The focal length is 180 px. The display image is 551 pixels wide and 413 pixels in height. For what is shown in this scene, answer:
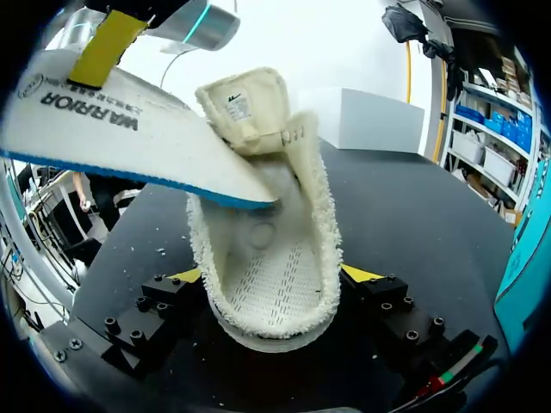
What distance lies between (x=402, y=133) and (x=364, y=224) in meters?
0.380

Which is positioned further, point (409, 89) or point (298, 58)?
point (298, 58)

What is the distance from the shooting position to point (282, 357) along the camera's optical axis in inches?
2.75

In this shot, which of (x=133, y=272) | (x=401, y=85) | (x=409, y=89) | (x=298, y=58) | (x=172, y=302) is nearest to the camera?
(x=172, y=302)

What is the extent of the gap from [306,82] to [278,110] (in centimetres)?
150.3

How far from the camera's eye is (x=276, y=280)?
0.105 metres

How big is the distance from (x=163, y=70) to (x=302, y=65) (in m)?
1.173

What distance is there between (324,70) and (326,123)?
1277 millimetres

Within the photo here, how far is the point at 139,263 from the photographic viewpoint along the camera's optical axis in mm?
123

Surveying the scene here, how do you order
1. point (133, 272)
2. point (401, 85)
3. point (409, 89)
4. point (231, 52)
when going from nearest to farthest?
point (133, 272) < point (409, 89) < point (231, 52) < point (401, 85)

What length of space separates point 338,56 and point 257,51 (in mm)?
706

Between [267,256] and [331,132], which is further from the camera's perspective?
[331,132]

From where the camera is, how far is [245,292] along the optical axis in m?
0.098

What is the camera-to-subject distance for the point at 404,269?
115 millimetres

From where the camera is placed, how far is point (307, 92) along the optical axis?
0.505 metres

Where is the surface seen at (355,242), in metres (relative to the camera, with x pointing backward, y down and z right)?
(-0.148, 0.033, 0.069)

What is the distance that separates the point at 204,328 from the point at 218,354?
0.062ft

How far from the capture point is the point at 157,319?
0.176 feet

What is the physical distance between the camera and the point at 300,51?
110.2cm

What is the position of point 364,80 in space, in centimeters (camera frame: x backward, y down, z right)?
(-126.7, -116.9, 82.8)

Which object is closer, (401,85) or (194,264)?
(194,264)

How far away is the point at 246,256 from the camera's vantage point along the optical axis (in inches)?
4.68

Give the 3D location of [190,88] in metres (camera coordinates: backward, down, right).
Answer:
(-1.144, -0.954, -0.702)
